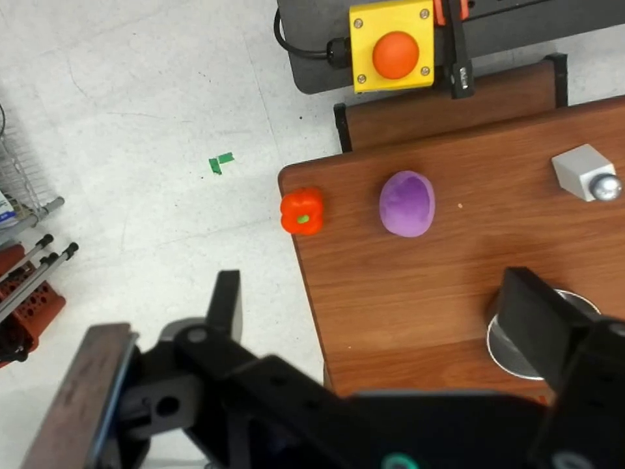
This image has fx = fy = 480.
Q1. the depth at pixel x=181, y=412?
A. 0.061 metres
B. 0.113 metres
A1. B

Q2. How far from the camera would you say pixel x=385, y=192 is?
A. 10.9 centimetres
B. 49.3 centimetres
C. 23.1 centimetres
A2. B

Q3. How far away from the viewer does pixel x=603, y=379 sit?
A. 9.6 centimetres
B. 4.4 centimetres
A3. A

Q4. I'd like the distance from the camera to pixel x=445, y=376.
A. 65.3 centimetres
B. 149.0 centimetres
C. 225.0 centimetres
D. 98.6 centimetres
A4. A

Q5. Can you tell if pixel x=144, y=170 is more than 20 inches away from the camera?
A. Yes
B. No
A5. A

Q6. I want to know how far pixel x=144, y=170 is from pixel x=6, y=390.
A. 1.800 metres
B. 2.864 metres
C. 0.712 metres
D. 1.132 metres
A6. D

